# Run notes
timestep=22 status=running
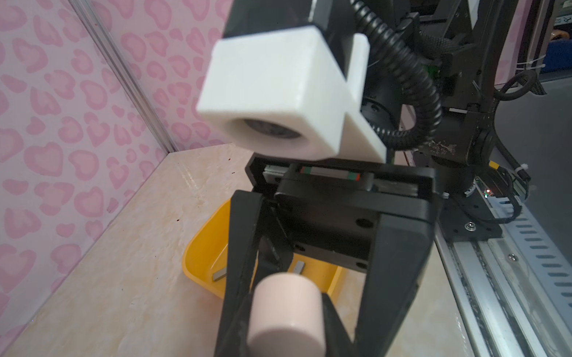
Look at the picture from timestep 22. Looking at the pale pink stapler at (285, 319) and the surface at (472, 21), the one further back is the surface at (472, 21).
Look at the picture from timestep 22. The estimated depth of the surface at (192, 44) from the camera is 64.8 cm.
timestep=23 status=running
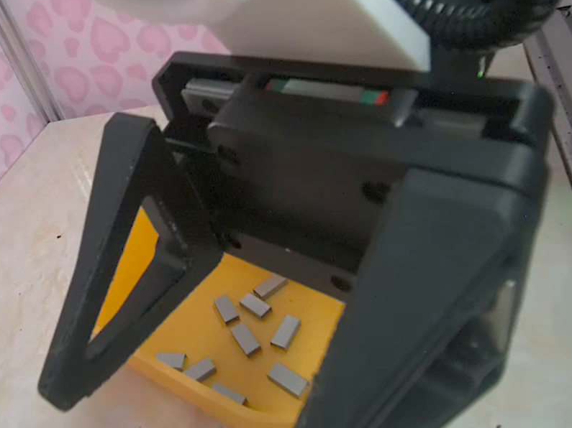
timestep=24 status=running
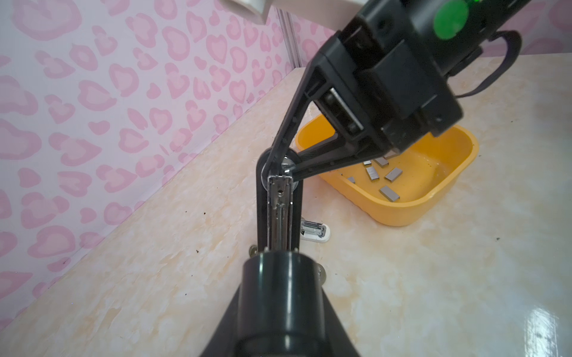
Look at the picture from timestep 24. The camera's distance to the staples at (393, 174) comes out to 32.3 cm.
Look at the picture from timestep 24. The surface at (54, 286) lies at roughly 43.7 cm from the camera.
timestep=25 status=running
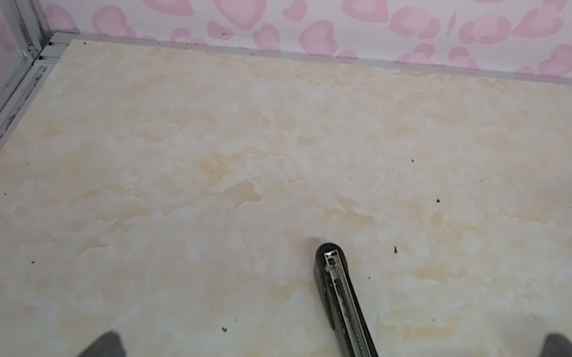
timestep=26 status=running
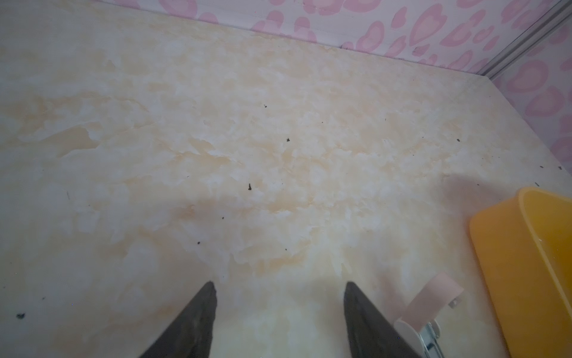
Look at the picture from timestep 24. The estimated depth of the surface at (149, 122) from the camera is 53.0 cm.
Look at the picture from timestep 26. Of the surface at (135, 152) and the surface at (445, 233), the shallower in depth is the surface at (135, 152).
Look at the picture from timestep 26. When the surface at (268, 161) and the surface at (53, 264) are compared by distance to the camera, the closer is the surface at (53, 264).
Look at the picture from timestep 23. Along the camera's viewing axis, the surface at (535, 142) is 10.7 cm out.
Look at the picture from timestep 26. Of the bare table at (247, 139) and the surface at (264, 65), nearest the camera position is the bare table at (247, 139).
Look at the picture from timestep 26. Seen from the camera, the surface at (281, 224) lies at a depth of 20.4 cm.
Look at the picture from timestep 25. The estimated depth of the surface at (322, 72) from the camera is 59.2 cm.
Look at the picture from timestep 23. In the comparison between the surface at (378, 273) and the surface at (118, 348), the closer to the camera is the surface at (378, 273).
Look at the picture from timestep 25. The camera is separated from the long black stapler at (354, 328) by 37.4 cm.
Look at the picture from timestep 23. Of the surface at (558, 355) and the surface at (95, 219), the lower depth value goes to the surface at (95, 219).
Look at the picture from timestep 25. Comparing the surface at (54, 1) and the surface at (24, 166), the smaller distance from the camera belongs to the surface at (24, 166).
